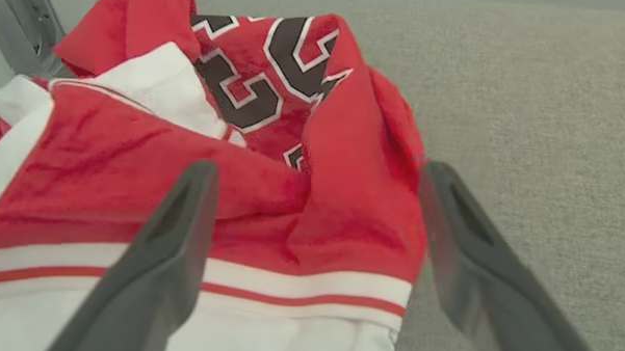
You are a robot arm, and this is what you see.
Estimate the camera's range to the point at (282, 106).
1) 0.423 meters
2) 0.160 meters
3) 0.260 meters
3
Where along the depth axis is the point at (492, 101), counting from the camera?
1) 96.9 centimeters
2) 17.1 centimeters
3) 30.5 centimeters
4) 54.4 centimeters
3
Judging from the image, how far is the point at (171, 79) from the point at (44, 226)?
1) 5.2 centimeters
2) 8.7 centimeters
2
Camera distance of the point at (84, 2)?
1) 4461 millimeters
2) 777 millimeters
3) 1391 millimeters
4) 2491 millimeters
2
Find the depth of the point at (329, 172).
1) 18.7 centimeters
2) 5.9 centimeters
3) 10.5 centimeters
1
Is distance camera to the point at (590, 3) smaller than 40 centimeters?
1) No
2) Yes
1
